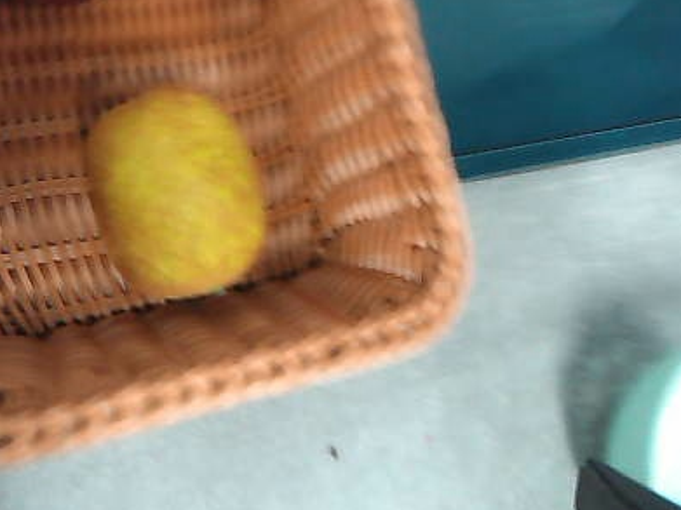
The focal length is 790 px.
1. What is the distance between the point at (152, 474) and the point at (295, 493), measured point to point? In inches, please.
2.2
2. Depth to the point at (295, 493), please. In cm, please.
30.7
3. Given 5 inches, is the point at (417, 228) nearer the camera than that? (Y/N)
N.
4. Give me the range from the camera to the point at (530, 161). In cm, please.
36.5
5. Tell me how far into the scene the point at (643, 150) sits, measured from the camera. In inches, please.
15.4
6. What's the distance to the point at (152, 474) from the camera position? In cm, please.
28.8
